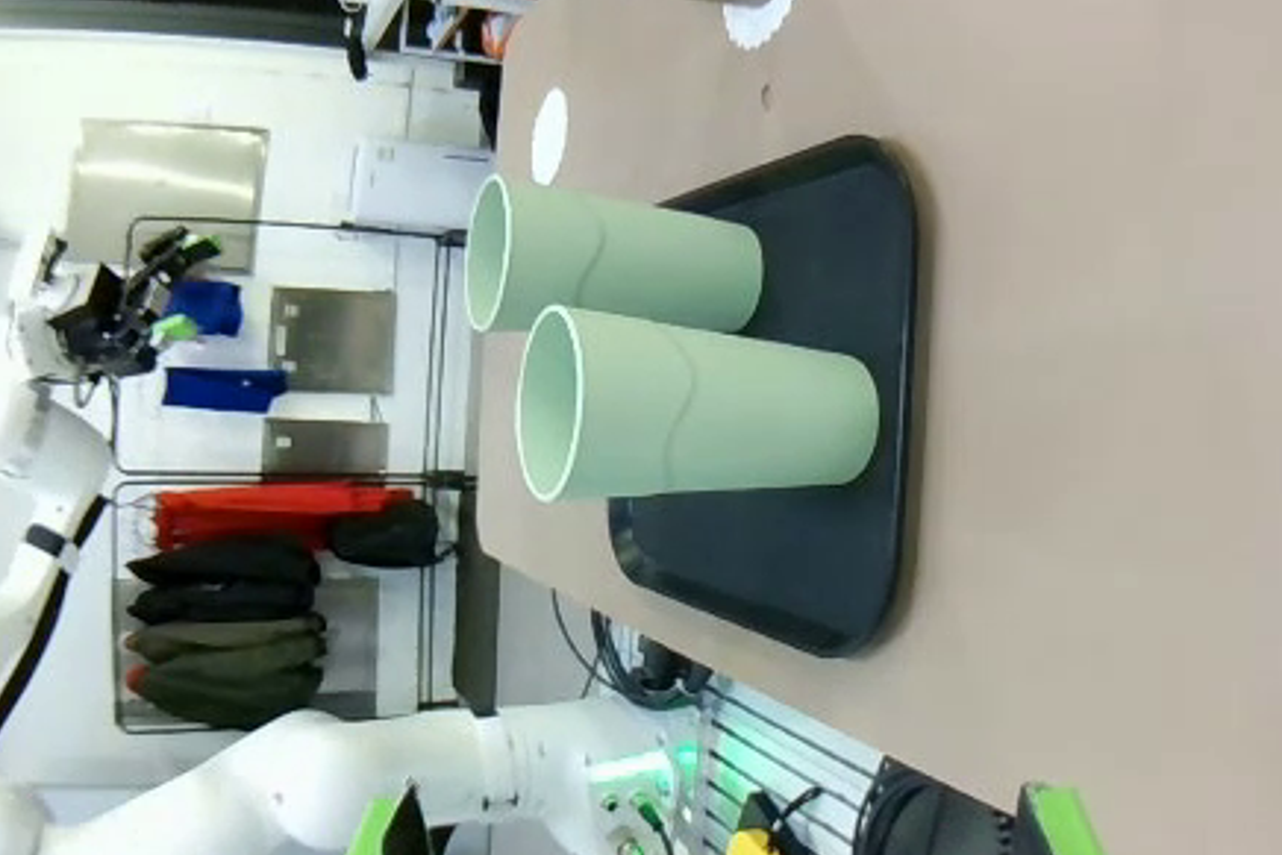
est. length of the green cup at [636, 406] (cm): 17.3
